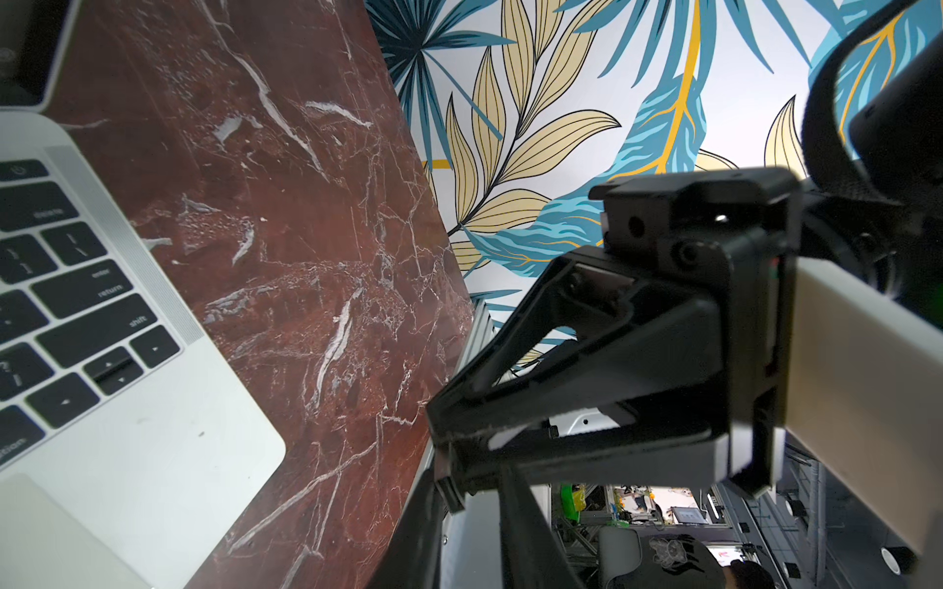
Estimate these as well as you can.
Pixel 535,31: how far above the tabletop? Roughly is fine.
24 cm

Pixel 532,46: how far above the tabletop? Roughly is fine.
23 cm

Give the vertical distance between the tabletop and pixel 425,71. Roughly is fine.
4 cm

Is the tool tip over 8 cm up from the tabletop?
yes

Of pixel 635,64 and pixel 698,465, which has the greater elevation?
pixel 635,64

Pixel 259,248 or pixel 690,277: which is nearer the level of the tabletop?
pixel 259,248

